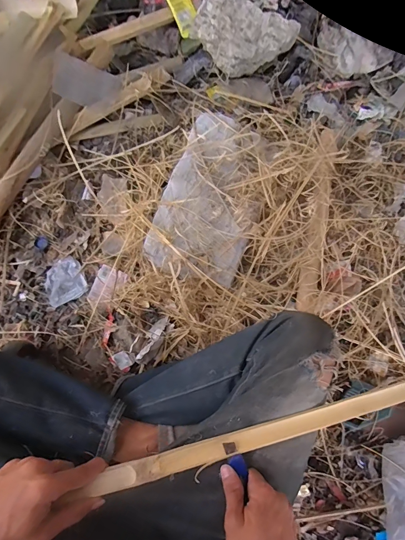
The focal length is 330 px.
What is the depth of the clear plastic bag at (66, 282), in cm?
71.6
